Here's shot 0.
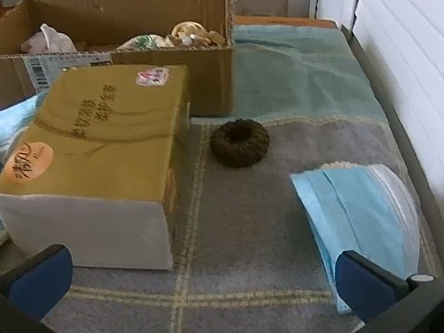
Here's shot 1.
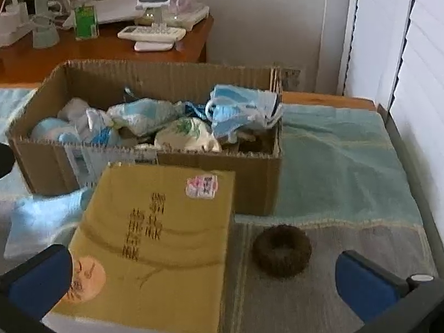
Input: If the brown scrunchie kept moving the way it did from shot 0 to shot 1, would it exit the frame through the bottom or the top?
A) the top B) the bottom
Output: B
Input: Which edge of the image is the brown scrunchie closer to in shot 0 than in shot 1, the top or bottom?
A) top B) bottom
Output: A
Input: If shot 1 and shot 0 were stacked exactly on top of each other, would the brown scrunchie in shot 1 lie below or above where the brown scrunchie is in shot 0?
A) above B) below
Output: B
